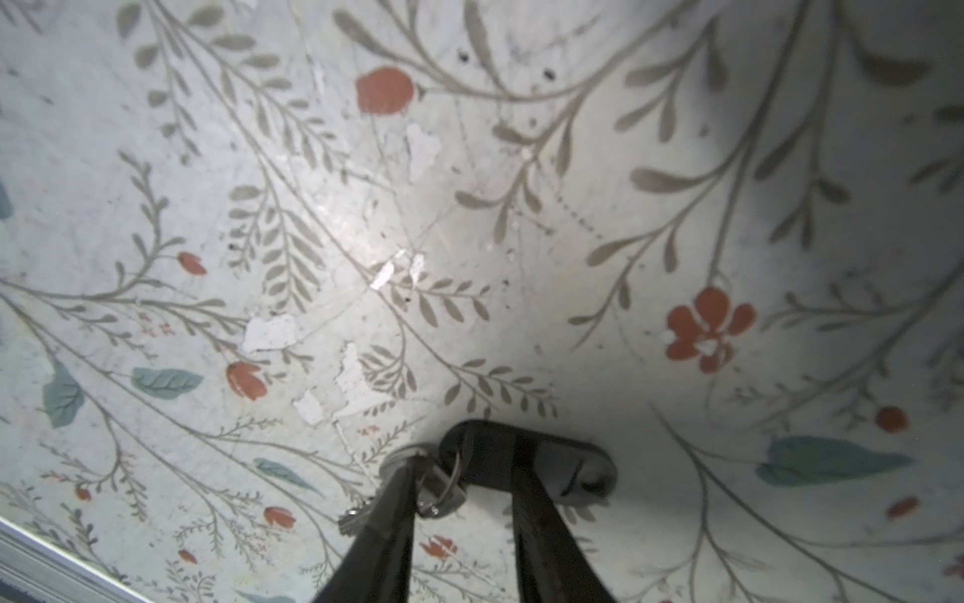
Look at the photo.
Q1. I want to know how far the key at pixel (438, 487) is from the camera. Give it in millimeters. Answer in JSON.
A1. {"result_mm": 95}

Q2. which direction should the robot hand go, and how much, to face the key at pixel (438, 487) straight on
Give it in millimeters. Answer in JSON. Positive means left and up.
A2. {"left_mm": 6, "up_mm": -1}

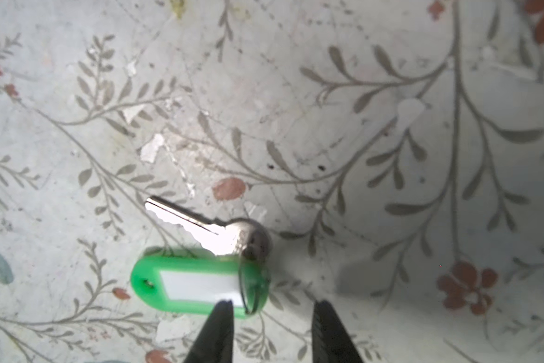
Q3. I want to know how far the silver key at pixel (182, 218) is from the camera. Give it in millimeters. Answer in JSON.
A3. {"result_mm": 102}

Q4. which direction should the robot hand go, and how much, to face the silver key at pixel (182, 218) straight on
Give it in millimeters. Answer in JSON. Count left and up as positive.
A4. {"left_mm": 28, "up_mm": 20}

